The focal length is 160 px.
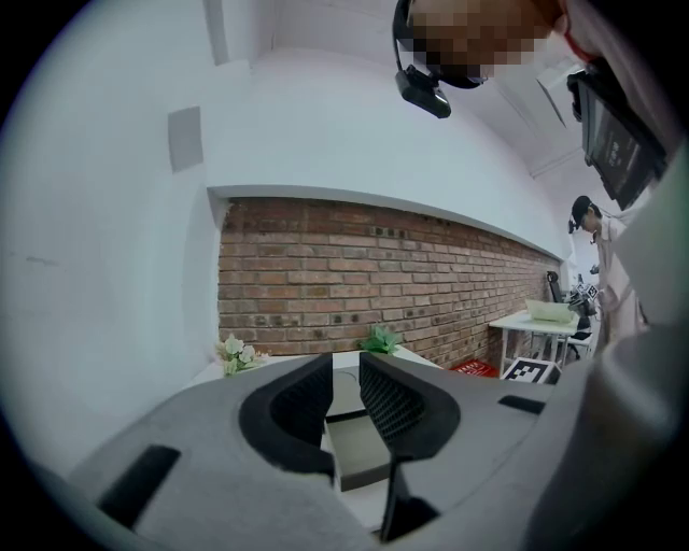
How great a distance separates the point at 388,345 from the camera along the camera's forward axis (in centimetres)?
60.5

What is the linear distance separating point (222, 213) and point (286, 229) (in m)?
0.307

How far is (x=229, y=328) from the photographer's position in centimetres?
56.6

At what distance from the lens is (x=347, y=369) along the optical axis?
42.1 cm

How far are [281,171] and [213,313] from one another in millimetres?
621

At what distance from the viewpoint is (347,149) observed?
0.613m

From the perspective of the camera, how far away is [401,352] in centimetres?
63.5

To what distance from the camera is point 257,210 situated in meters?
0.646

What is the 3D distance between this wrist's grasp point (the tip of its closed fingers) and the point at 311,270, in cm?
59.5

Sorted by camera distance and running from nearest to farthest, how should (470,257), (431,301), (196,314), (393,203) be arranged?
1. (196,314)
2. (393,203)
3. (431,301)
4. (470,257)

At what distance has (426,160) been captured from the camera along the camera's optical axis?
0.733 metres

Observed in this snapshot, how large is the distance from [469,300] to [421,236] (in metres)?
0.555

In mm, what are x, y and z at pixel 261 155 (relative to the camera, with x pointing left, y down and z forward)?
(334, -474, 517)

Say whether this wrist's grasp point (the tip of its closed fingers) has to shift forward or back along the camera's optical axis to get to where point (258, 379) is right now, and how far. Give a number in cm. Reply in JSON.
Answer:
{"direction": "back", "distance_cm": 4.5}

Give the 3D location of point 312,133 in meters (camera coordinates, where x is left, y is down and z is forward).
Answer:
(0.144, -0.623, 0.578)

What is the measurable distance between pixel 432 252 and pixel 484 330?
0.754 meters

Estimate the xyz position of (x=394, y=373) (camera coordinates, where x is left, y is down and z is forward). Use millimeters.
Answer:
(-25, 51, 73)

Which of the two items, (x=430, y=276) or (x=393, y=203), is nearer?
(x=393, y=203)

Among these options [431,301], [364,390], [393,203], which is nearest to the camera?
[364,390]

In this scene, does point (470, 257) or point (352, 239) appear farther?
point (470, 257)

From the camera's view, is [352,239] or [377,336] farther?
[352,239]

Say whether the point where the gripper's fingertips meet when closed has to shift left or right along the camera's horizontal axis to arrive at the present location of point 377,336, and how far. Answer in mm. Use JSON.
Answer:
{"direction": "right", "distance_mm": 124}

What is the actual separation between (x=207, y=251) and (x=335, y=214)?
22.38 inches

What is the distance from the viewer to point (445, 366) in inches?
31.83

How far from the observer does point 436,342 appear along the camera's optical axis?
2.638 feet

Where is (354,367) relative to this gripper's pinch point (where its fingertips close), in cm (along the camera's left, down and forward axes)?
(-1.9, 21.8, 32.4)

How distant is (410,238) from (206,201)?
95.3cm
